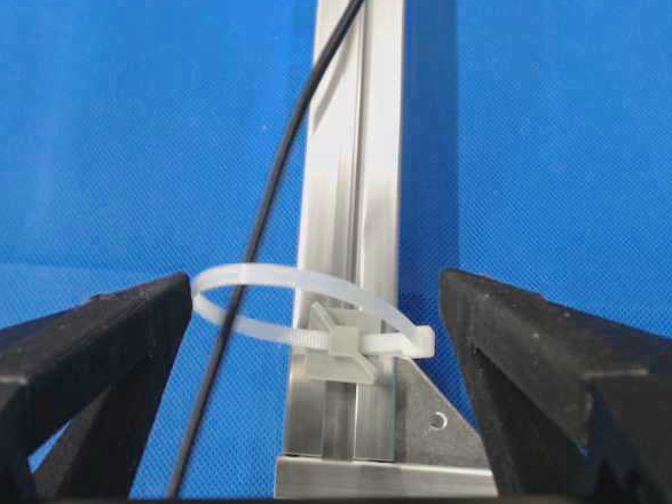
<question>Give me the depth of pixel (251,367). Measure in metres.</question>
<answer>0.231</answer>
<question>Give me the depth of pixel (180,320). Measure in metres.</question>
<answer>0.151</answer>
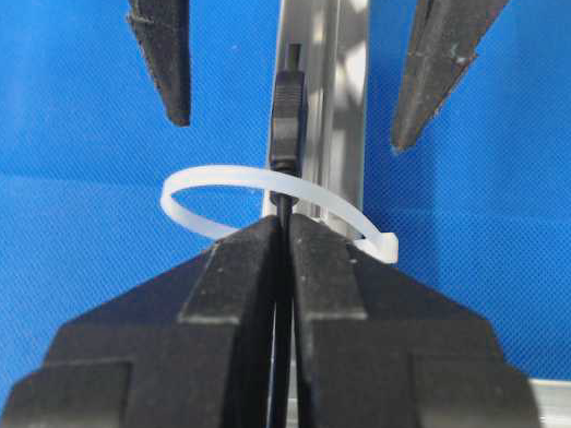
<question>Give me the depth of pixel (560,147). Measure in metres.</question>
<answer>0.249</answer>
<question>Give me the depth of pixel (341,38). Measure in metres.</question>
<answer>0.232</answer>
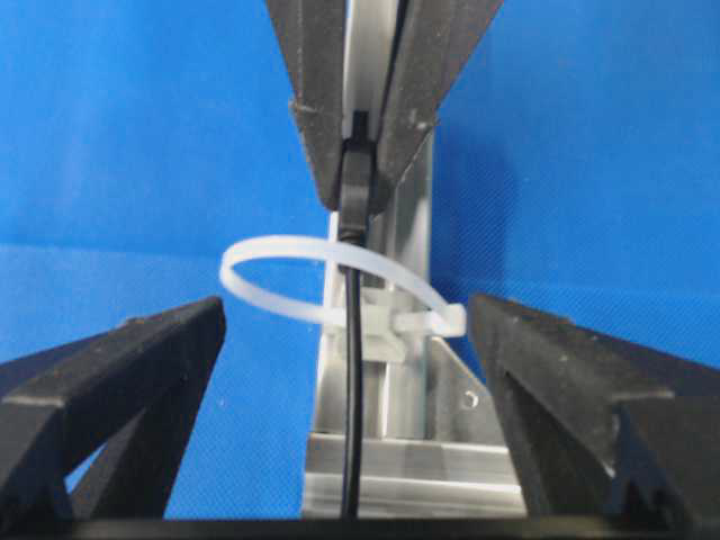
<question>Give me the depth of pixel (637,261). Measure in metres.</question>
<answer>0.242</answer>
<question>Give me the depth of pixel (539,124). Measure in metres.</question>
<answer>0.263</answer>
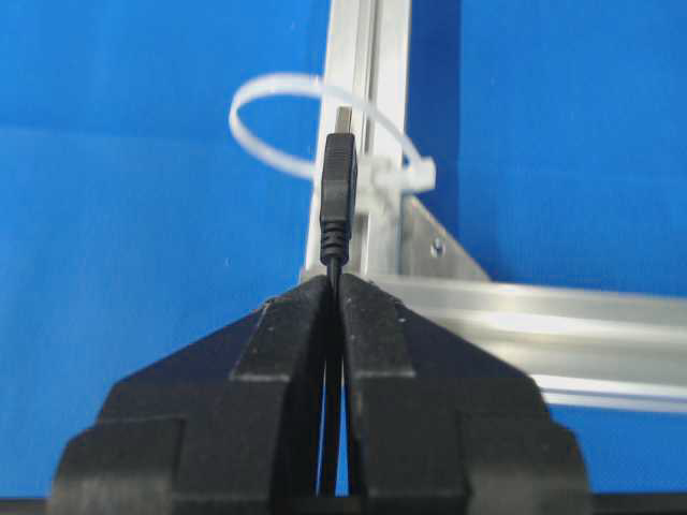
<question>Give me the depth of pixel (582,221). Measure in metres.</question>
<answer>0.254</answer>
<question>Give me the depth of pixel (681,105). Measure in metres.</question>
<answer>0.275</answer>
